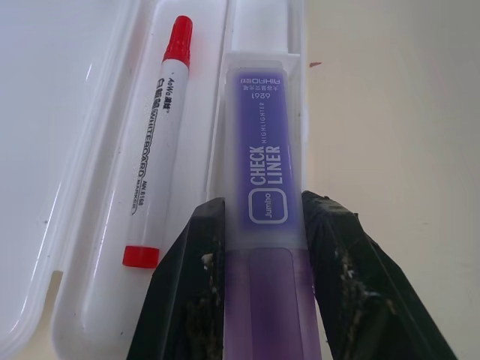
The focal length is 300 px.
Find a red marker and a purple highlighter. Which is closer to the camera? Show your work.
Red marker: at (155, 169), depth ~ 12.4 cm
Purple highlighter: at (271, 318), depth ~ 7.7 cm
Compare the depths: 7.7 < 12.4
Answer: purple highlighter
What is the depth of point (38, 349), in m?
0.108
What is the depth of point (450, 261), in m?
0.125
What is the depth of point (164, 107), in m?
0.132
